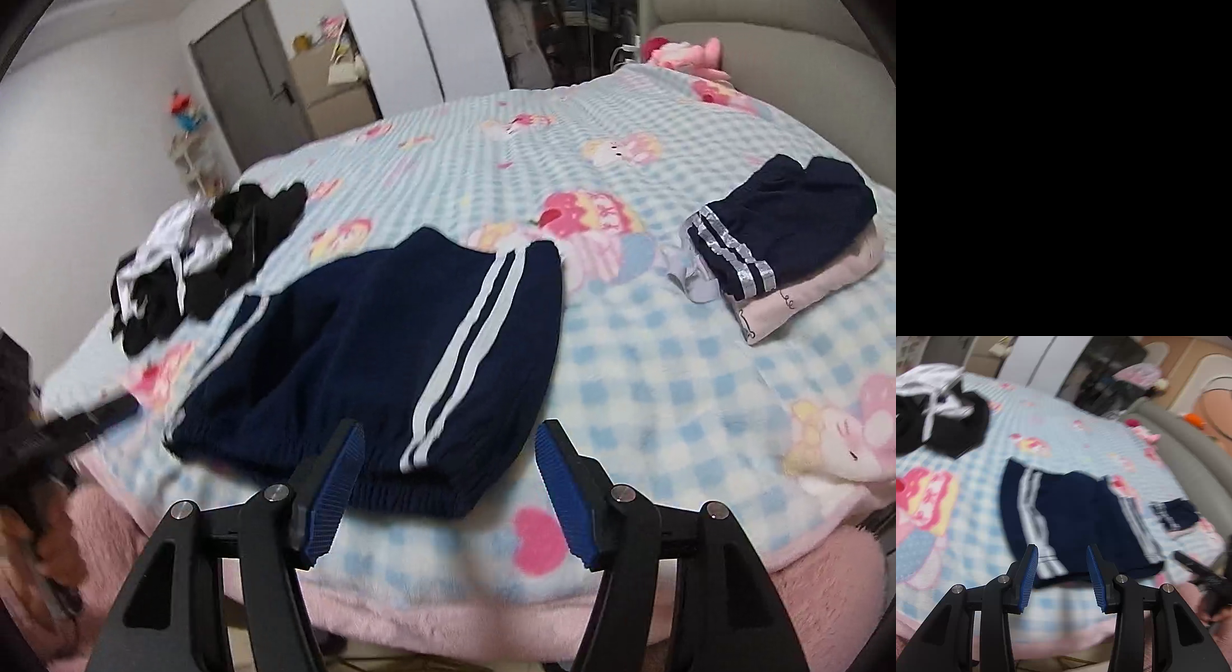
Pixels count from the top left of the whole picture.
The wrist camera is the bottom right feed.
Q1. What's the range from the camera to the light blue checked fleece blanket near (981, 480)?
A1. approx. 8.9 inches

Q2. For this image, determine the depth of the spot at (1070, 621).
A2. approx. 5.8 inches

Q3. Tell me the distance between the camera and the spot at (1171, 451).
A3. approx. 35.8 inches

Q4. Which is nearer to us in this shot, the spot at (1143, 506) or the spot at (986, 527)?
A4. the spot at (986, 527)

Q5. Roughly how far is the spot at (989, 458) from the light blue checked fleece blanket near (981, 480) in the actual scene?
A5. approx. 2.6 inches

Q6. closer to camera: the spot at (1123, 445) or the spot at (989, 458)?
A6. the spot at (989, 458)

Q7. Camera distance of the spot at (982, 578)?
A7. approx. 5.2 inches

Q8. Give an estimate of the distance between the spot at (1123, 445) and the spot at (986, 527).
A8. approx. 34.3 inches

